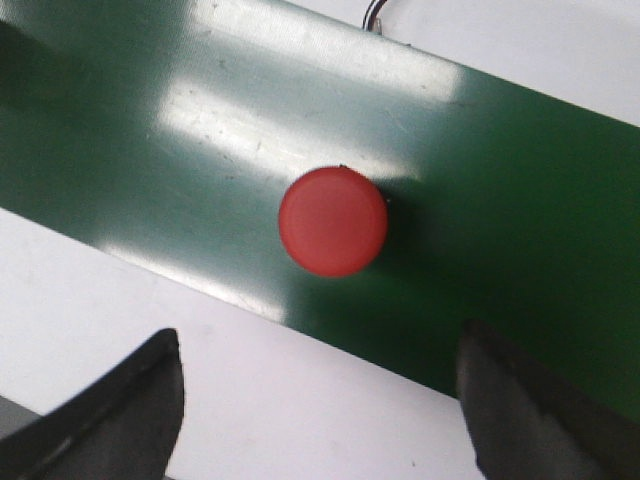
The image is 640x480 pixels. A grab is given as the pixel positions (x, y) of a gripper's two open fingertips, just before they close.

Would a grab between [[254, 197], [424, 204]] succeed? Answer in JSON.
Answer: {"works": true}

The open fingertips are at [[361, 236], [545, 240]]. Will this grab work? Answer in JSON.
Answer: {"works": false, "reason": "finger_hits_object"}

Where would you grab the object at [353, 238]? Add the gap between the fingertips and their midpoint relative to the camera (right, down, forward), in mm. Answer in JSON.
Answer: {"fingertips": [[299, 151], [374, 285]], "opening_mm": 60, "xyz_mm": [8, -4, 193]}

